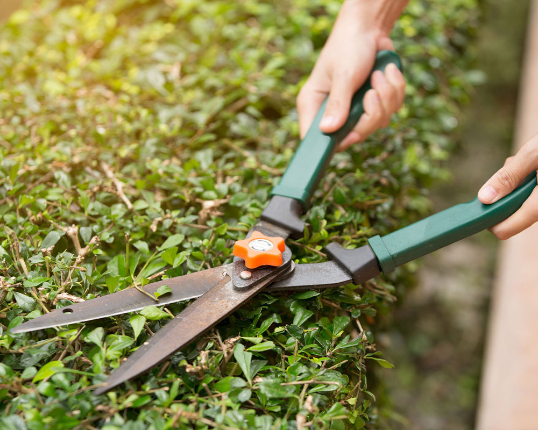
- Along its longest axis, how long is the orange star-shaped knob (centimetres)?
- In the real world, the longest dimension of the orange star-shaped knob is about 4.5 cm.
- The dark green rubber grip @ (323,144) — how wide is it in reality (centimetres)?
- The real width of the dark green rubber grip @ (323,144) is roughly 3.5 cm.
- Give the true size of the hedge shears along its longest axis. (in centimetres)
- The longest measurement of the hedge shears is around 49.9 cm.
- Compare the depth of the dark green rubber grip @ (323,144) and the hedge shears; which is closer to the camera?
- Looking at the dark green rubber grip @ (323,144) and the hedge shears, what sits nearer the lens is the hedge shears.
